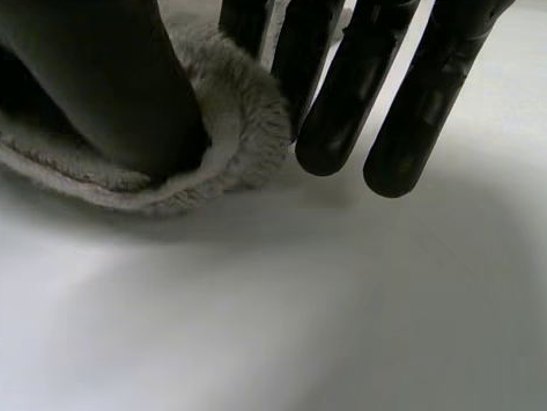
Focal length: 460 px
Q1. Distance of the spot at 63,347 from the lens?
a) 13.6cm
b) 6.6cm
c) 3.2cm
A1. a

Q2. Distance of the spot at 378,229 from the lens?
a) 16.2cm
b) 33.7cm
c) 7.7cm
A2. a

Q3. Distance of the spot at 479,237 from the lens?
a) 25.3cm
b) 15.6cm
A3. b

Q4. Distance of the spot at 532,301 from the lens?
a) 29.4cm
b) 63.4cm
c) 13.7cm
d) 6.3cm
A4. c

